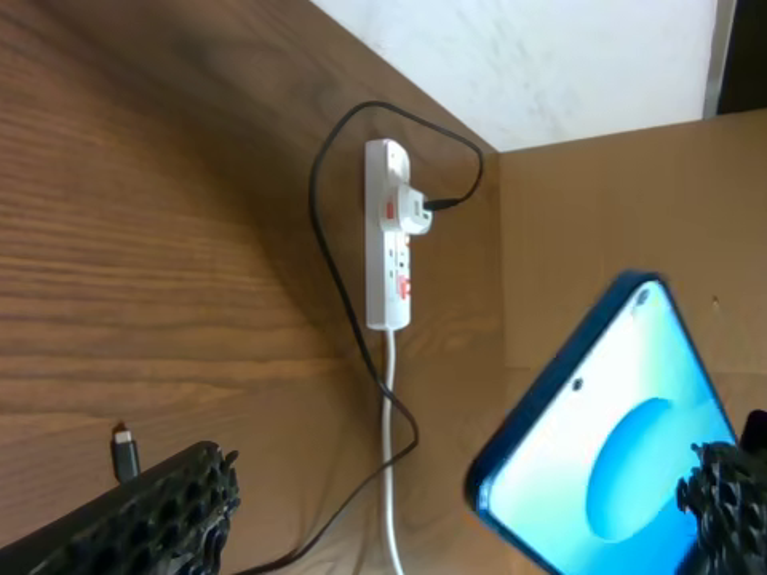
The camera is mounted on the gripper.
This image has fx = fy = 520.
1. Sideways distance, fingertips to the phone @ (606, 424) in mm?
right by 39 mm
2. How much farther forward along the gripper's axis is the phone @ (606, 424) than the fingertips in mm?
34 mm
